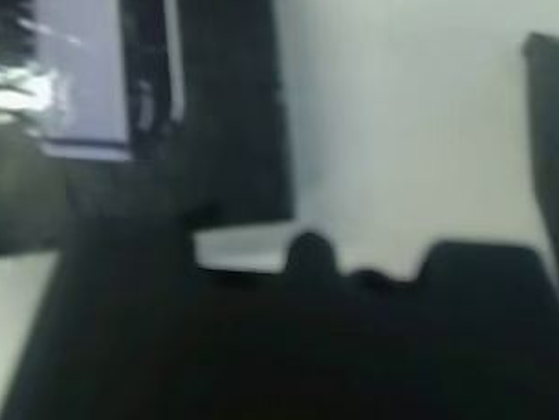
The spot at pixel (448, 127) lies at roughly 0.120 m from the camera.
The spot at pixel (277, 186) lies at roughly 0.095 m from the camera.
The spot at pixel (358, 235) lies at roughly 0.124 m from the camera.
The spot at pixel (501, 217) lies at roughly 0.119 m from the camera.
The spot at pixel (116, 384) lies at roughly 0.048 m from the camera.
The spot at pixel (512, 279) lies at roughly 0.052 m from the camera.
